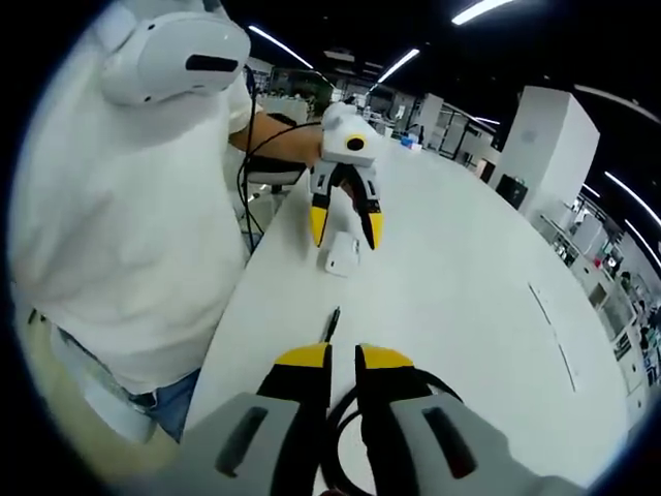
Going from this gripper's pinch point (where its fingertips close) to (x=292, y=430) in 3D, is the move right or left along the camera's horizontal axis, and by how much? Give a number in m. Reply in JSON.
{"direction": "left", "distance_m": 0.026}

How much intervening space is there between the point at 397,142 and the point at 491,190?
31.38 inches

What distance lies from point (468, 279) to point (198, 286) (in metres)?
0.400

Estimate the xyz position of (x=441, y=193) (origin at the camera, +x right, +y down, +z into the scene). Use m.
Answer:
(0.348, -0.199, 0.696)

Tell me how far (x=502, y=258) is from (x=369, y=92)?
6002 millimetres

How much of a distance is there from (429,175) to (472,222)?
399 mm

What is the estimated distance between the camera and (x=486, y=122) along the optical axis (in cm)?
391.1

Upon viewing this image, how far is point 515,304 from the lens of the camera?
12.26 inches

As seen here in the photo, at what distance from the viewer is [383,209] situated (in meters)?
0.459

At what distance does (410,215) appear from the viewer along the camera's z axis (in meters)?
0.472

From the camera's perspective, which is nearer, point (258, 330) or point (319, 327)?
point (258, 330)

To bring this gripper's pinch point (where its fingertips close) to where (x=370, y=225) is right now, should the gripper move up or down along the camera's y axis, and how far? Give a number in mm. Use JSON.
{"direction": "up", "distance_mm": 88}

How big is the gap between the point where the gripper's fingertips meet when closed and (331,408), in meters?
0.081

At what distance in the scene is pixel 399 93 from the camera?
15.090 ft

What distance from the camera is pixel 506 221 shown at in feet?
2.394

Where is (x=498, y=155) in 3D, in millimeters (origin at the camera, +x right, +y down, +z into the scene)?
(2630, -1603, 2730)

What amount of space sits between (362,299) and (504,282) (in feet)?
1.087

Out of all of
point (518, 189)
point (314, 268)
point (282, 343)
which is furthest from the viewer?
point (518, 189)

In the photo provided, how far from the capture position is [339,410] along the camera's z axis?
0.459 ft

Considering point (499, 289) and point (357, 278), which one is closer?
point (357, 278)

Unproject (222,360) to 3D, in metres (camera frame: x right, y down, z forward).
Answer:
(-0.106, 0.097, 0.152)

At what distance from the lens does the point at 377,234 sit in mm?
284

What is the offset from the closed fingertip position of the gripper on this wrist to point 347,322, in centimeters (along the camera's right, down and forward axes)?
(-0.6, 2.1, 9.3)

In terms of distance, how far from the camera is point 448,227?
0.478 metres

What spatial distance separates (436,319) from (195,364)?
32.9 centimetres

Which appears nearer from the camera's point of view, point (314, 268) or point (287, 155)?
point (314, 268)

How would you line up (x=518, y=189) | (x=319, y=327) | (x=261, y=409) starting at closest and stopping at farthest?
1. (x=261, y=409)
2. (x=319, y=327)
3. (x=518, y=189)
